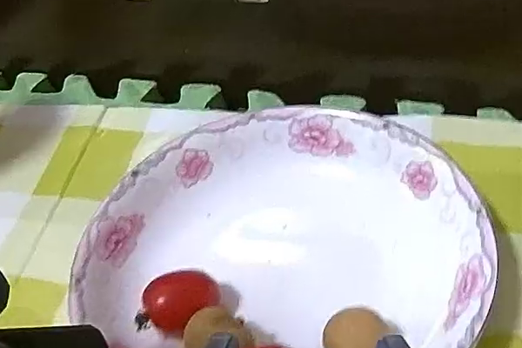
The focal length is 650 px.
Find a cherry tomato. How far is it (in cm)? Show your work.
Position in the image: (176, 296)
Opposite edges: (140, 328), (206, 274)
Apparent span = √((206 − 140)² + (328 − 274)²) = 85 px
Actual span ≈ 3.8 cm
Depth = focal length × actual span / apparent span = 650 × 3.8 / 85 = 29.1 cm
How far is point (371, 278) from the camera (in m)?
0.29
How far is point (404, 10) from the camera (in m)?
0.34
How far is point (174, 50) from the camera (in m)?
0.40
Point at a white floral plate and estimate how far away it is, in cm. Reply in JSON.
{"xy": [311, 210], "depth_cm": 32.0}
